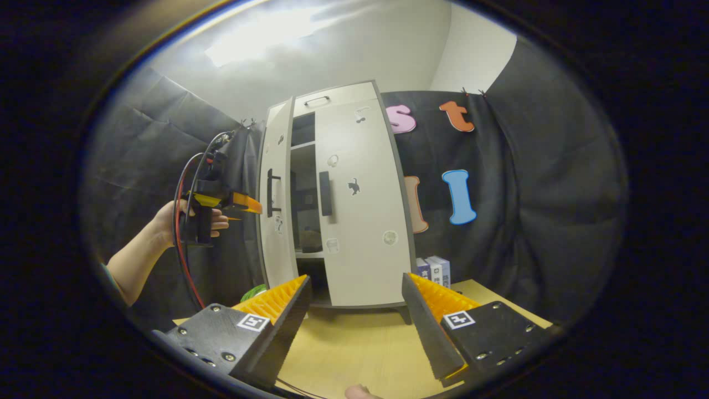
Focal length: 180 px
Question: What depth does the camera see the spot at pixel column 394, row 140 at? In inches, please.
Answer: 21.1 in.

Question: What is the true 3D distance from the spot at pixel column 457, row 140 to the spot at pixel column 469, row 173? In inches, please.
Answer: 9.2 in.

Question: By how much does the camera's distance to the spot at pixel column 481, row 177 exceed its distance to the spot at pixel column 391, row 332? In inches, please.
Answer: 15.6 in.

Question: Can you tell if the spot at pixel column 457, row 140 is more than 70 in away from the camera? (yes/no)
Answer: No.

Question: Please tell me whether the spot at pixel column 250, row 267 or the spot at pixel column 364, row 225 is farther from the camera.
Answer: The spot at pixel column 250, row 267.

Question: If you stretched a string from the spot at pixel column 394, row 140 straight to the spot at pixel column 364, row 225, how long would it be? In inches, please.
Answer: 12.7 in.

